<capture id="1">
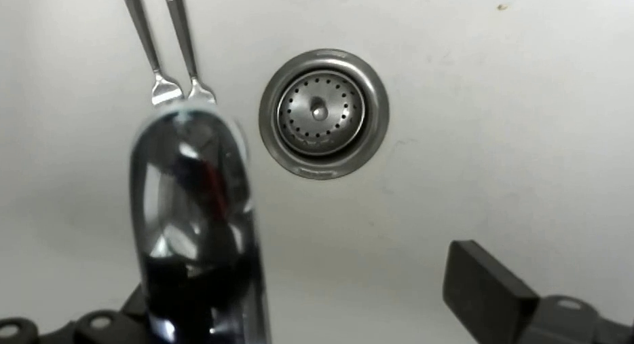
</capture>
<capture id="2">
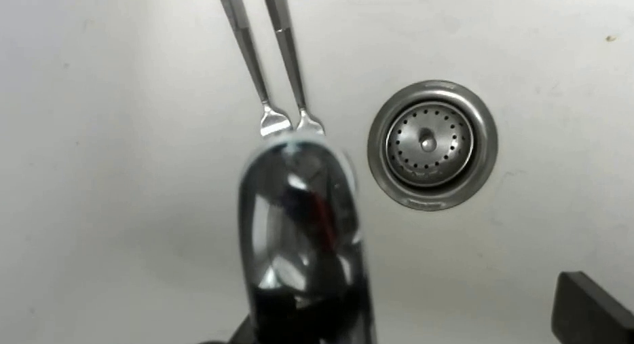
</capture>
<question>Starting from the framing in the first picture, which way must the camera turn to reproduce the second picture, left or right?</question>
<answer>Left.</answer>
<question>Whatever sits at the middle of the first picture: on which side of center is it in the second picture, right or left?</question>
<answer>Right.</answer>
